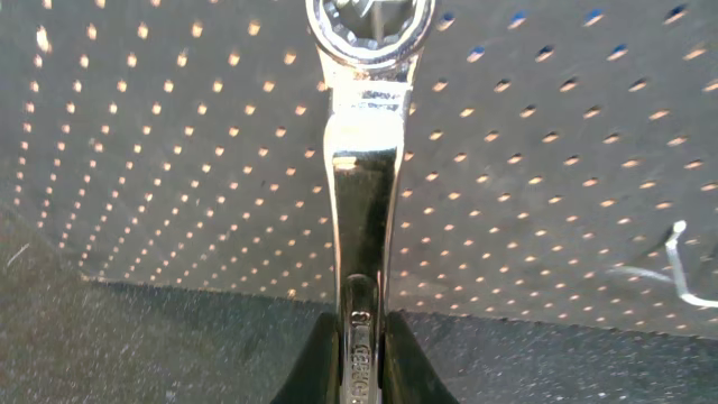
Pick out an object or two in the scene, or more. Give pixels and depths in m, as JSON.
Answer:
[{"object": "pegboard", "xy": [168, 146], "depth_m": 0.204}]

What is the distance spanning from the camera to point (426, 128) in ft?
0.564

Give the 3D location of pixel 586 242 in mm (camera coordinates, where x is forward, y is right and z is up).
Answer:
(208, 135, -23)

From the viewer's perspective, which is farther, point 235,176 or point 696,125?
point 235,176

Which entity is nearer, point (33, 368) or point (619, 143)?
point (619, 143)

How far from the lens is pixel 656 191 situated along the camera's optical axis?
0.579 feet

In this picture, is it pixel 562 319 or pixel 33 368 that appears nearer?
pixel 562 319

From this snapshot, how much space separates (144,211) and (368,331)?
226mm

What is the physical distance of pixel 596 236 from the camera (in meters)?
0.204

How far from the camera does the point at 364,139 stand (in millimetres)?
64

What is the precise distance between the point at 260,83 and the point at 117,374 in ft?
0.858

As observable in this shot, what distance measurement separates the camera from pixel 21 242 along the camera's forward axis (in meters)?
0.377

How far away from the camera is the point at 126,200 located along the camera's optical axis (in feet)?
0.803

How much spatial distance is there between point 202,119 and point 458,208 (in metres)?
0.145

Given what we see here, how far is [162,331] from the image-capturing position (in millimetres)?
300

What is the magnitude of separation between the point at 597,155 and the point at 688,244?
8.8cm

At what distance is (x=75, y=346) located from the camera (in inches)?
11.78

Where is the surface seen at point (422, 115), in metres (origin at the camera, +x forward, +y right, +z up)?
(0.168, 0.033, 0.041)
